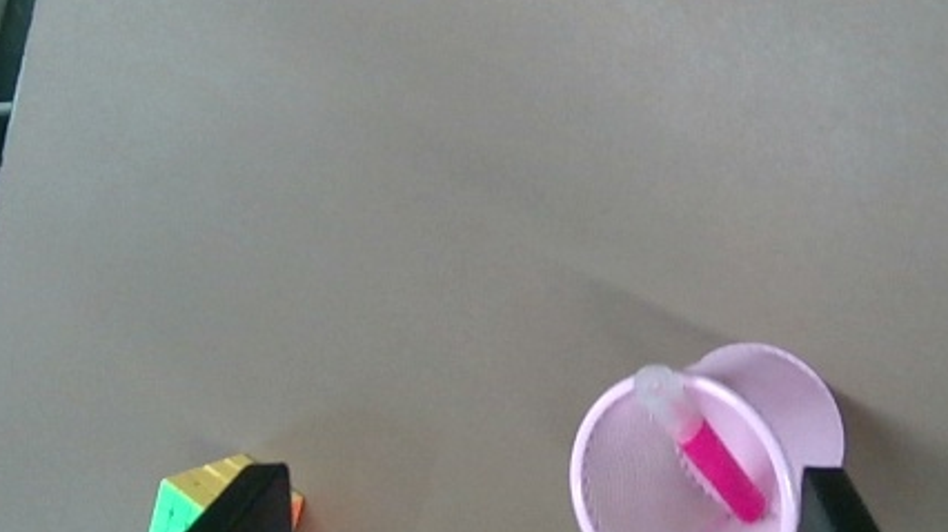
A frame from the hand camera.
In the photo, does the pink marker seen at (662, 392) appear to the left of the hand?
no
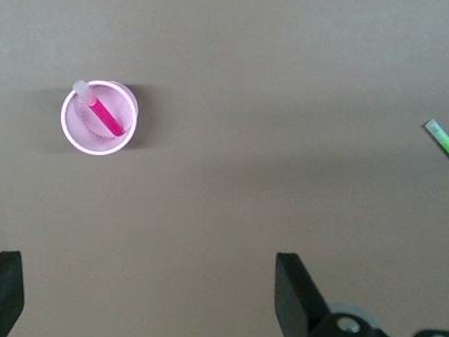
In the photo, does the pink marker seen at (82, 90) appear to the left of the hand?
yes
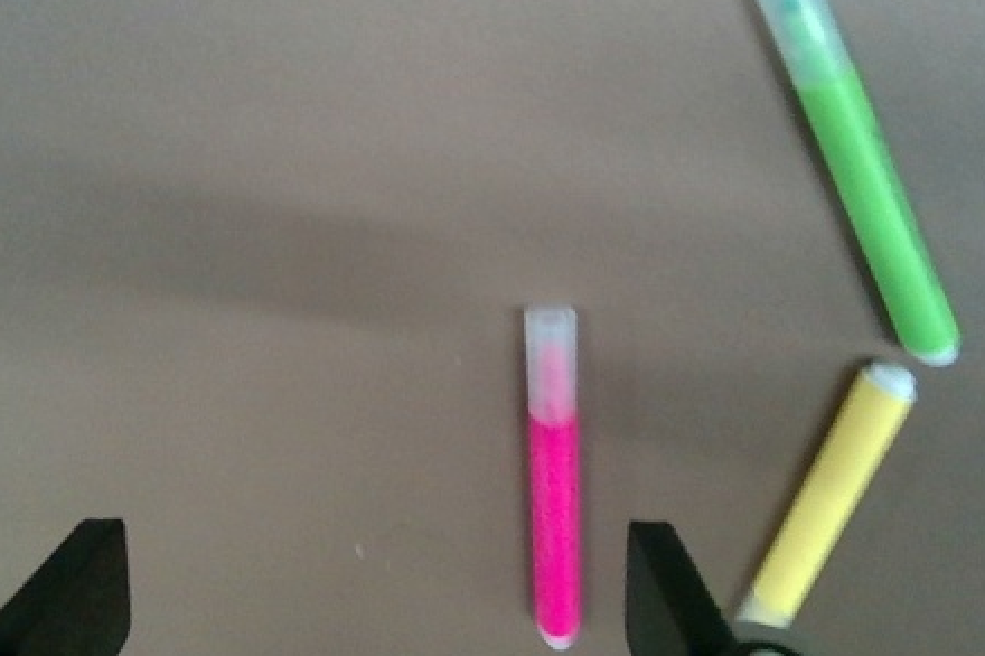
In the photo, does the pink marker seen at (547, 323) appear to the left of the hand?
no
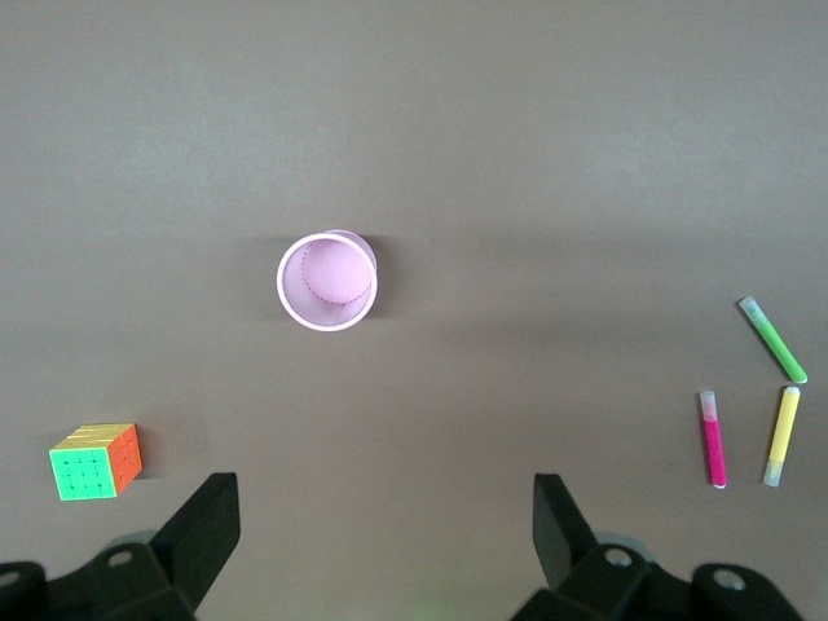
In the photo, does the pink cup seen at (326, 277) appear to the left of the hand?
yes
